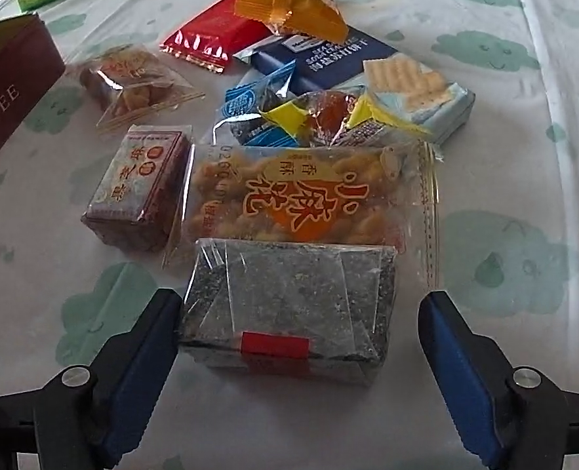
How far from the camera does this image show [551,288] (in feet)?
0.413

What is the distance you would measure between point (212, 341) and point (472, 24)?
24.8 centimetres

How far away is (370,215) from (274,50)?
0.116 meters

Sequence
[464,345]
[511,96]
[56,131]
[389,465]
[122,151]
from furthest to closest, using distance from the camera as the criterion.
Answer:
[56,131] → [511,96] → [122,151] → [389,465] → [464,345]

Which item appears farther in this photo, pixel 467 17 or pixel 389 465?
pixel 467 17

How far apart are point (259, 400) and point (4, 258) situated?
0.473ft

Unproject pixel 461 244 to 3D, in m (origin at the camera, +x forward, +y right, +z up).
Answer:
(0.142, 0.064, -0.005)

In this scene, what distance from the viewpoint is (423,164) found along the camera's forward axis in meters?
0.142

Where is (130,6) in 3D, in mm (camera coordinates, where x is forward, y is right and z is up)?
(303, -147, 202)

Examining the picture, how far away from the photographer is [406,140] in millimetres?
137

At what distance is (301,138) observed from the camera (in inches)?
5.98

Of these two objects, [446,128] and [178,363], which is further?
[446,128]

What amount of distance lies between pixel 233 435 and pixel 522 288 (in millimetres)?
111

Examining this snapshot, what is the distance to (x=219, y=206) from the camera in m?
0.141

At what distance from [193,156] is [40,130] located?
0.146 meters

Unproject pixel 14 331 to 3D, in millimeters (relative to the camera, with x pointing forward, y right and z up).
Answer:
(144, -120, -46)

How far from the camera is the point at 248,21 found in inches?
8.77

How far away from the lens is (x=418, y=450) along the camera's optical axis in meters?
0.107

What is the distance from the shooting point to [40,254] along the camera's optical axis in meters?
0.164

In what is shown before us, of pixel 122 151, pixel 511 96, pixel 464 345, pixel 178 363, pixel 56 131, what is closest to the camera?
pixel 464 345

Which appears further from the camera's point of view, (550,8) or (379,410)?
(550,8)

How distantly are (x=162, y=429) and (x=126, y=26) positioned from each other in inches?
11.75

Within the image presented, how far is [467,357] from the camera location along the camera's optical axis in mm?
81
